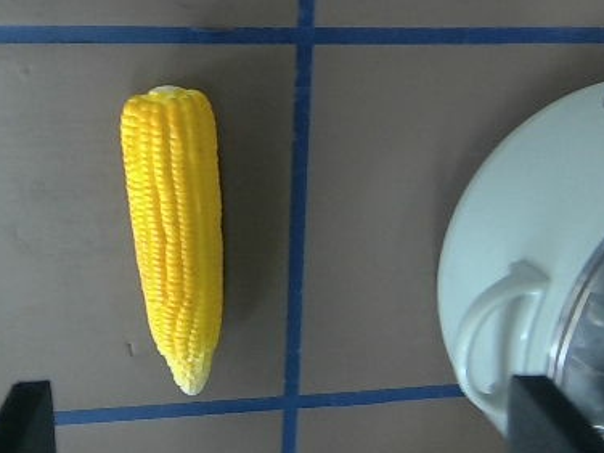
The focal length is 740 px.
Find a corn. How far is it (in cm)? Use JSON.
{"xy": [167, 124], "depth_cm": 39.1}
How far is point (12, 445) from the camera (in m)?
0.120
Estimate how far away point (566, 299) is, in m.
0.331
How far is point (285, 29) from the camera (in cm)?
43.2
